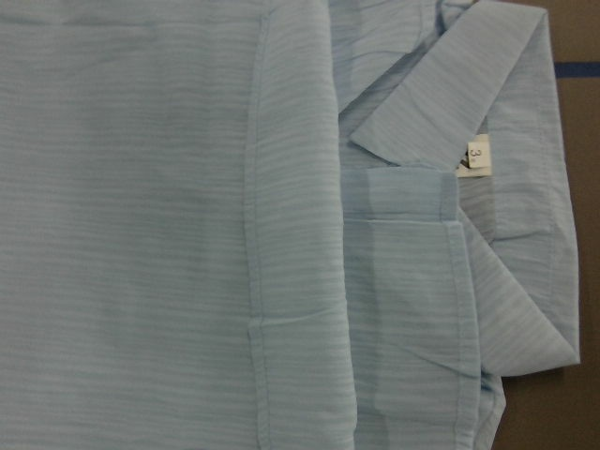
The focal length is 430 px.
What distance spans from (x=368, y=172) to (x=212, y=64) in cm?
12.1

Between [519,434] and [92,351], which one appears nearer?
[519,434]

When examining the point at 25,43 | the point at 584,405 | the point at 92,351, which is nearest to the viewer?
the point at 584,405

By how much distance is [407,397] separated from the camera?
0.23m

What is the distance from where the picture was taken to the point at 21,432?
236 mm

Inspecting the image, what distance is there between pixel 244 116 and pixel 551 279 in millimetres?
197

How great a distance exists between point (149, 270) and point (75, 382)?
2.85 inches

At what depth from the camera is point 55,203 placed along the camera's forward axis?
10.56 inches

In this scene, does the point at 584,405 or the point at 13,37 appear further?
the point at 13,37

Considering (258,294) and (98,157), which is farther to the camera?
(98,157)

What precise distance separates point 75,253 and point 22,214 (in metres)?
0.04

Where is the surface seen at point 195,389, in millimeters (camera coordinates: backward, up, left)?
(-234, -90, 57)

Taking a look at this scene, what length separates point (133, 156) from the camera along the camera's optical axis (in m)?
0.27

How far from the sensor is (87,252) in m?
0.26

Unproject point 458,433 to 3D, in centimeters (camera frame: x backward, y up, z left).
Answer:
(-21.9, -10.6, -8.0)

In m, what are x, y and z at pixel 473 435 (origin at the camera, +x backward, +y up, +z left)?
(-0.218, -0.107, -0.087)

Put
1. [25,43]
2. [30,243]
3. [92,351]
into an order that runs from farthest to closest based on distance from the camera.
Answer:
[25,43], [30,243], [92,351]

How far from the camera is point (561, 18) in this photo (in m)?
0.26

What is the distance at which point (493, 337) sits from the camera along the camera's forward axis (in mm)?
227

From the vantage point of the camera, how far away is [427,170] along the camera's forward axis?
0.25m

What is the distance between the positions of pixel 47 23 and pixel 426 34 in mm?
252

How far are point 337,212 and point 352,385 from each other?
0.305ft

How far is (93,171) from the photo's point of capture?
0.27 metres
